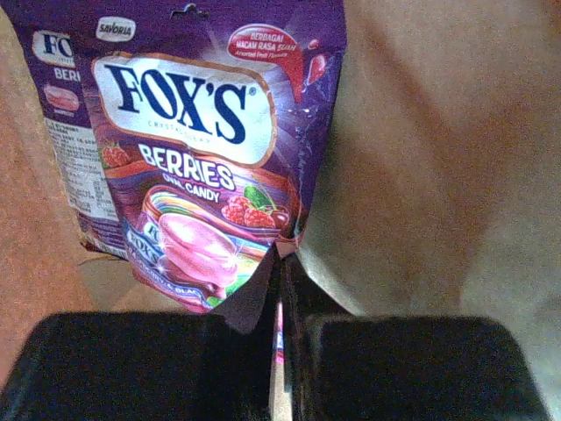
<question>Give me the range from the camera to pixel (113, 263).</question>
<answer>Estimated at 24 centimeters.</answer>
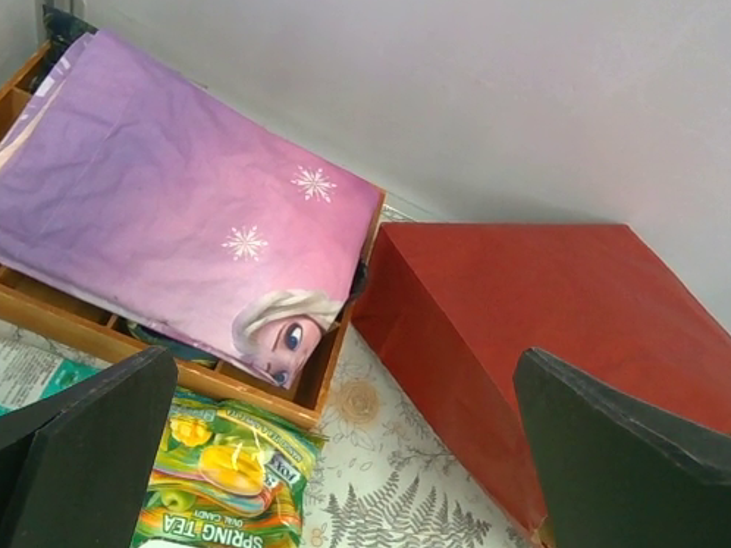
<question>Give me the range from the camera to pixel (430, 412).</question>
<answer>Estimated at 45 centimeters.</answer>
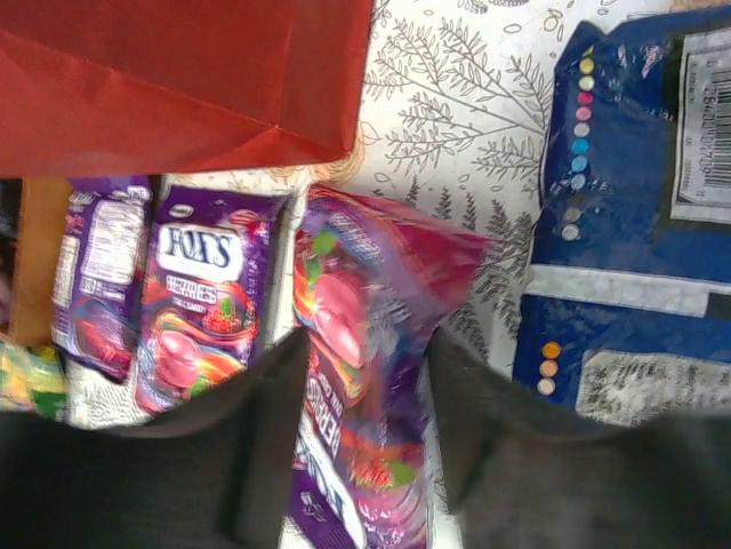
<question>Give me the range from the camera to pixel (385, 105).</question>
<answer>Estimated at 23 centimeters.</answer>
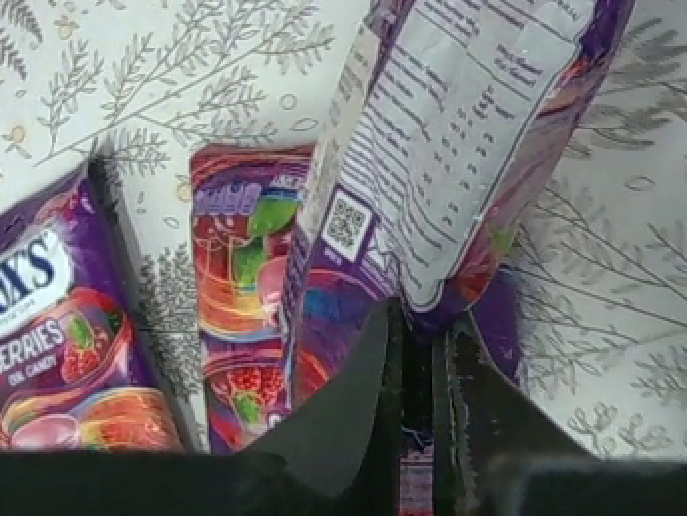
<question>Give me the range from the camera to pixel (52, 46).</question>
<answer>Estimated at 36 centimeters.</answer>
